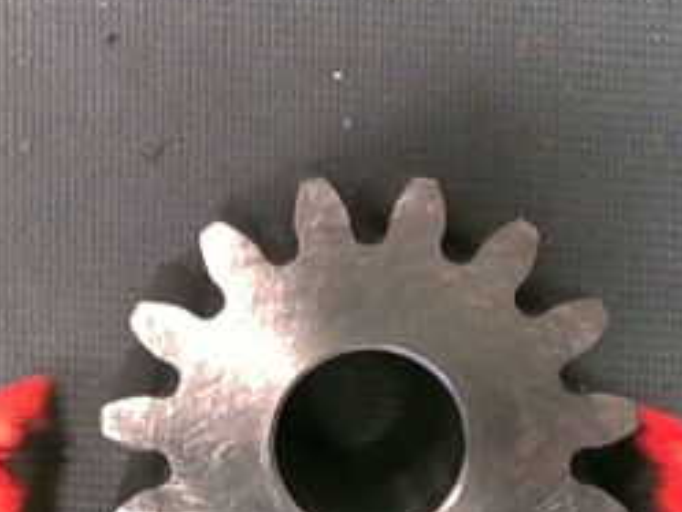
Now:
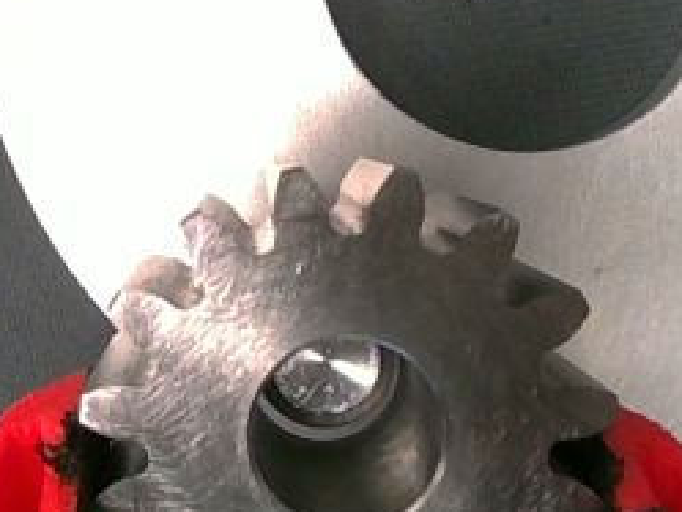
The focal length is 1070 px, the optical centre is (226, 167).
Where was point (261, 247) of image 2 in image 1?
moved
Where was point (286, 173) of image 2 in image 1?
moved
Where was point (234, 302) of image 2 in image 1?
moved
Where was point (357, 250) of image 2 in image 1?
moved
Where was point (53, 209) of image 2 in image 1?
out of view
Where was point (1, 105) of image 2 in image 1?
out of view
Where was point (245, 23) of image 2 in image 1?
out of view
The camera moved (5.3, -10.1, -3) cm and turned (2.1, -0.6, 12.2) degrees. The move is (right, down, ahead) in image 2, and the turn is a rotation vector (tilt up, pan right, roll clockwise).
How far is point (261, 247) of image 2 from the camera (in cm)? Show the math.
Same point in image 1: it moved, so can't triangulate
Depth by eye ≈ 7.9 cm
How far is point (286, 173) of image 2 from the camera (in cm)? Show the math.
Same point in image 1: it moved, so can't triangulate
Depth by eye ≈ 8.0 cm
